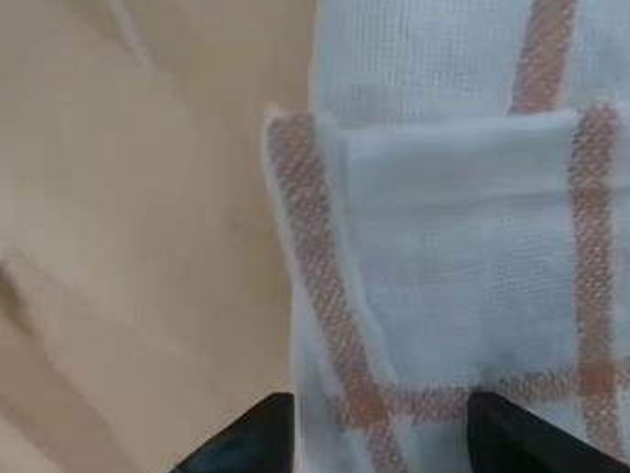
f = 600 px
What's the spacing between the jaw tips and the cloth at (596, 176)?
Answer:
53 millimetres
